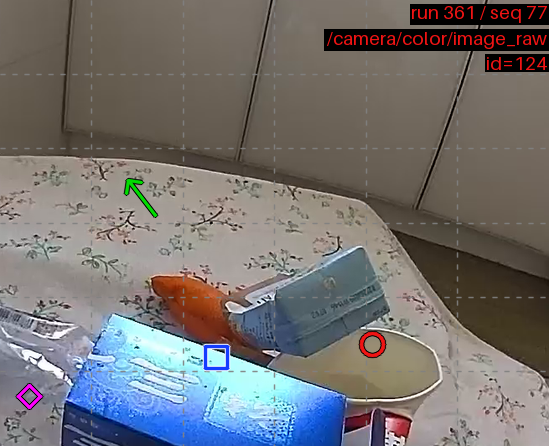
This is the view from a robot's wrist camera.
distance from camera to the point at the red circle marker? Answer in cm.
25.7
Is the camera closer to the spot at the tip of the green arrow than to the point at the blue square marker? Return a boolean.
False
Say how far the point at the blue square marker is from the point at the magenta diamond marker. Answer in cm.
14.3
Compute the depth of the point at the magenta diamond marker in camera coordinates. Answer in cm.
26.6
